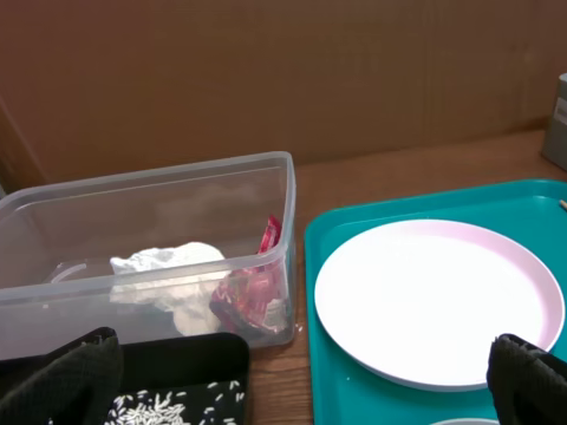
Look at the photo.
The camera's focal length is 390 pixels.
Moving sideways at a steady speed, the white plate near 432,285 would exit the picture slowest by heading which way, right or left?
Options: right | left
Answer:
left
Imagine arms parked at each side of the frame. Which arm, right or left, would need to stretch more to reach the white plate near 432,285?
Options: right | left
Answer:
left
